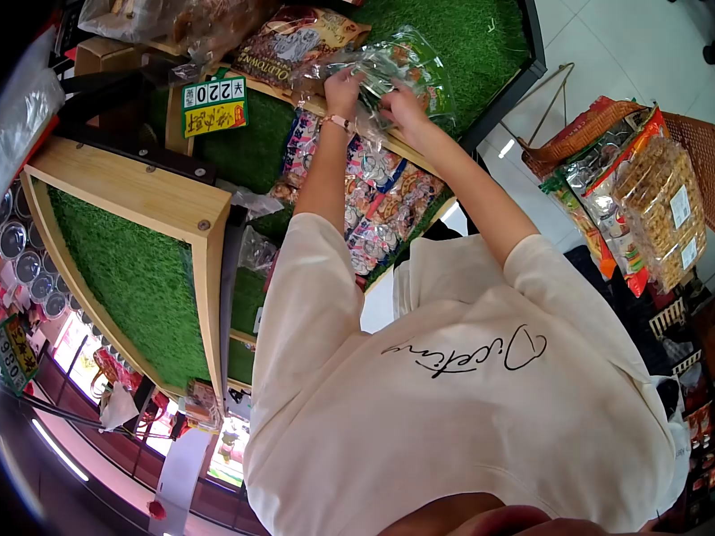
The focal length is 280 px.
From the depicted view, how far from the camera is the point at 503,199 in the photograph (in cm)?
28.5

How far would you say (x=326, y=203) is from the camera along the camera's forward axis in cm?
34.0

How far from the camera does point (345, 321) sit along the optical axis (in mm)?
311

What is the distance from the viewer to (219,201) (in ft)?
0.730

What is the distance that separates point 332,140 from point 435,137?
0.469 feet

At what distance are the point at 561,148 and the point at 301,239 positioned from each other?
1.952ft

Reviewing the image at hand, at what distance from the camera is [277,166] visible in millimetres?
609

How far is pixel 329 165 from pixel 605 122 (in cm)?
59.7

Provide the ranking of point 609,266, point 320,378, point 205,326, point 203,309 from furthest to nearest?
point 609,266 > point 205,326 > point 203,309 > point 320,378

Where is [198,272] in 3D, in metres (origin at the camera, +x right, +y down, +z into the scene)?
(-0.157, 0.004, 0.237)

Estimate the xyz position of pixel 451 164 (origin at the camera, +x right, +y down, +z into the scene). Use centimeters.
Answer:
(11.9, -13.5, 32.1)

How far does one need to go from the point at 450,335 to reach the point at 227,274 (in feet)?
0.875

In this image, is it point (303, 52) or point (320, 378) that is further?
point (303, 52)

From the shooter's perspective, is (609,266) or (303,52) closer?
(303,52)

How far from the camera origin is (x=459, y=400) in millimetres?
198

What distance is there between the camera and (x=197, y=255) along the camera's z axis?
8.51 inches

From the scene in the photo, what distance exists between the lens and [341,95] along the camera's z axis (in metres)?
0.377

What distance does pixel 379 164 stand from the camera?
1.772 feet

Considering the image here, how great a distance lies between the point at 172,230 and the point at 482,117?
526 millimetres

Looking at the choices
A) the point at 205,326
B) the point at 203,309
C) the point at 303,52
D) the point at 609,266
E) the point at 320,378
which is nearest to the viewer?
the point at 320,378

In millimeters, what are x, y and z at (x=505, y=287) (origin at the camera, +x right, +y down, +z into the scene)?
(172, 23, 286)

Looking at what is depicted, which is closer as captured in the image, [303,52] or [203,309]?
[203,309]

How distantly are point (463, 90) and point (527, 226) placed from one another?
1.274 ft
